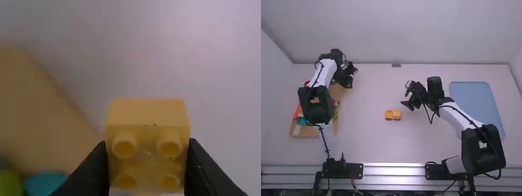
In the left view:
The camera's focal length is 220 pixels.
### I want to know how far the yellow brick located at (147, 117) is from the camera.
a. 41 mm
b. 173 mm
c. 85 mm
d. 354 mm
c

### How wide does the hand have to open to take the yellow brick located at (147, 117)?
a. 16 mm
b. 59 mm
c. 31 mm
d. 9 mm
c

